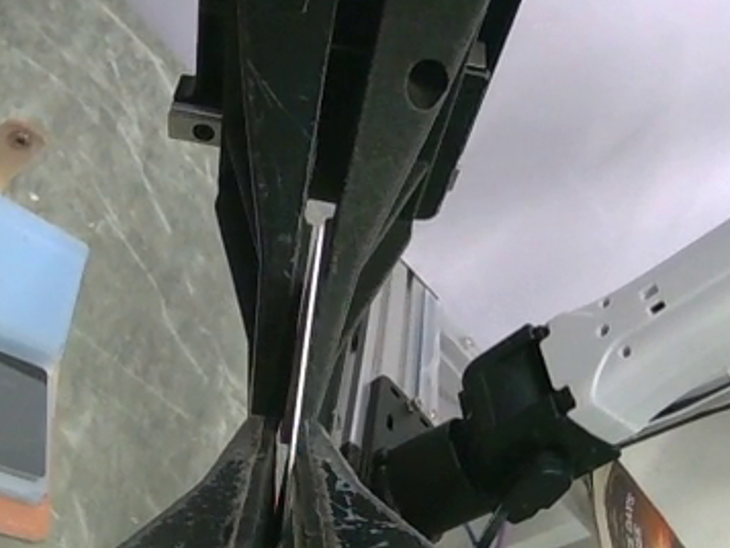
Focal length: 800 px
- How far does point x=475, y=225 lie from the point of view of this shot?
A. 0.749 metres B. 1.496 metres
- A.
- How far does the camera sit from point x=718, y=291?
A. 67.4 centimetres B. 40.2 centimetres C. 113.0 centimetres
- B.
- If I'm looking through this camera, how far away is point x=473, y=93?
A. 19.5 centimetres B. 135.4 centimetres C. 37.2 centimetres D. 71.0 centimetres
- A.
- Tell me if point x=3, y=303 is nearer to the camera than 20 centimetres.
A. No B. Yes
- A.
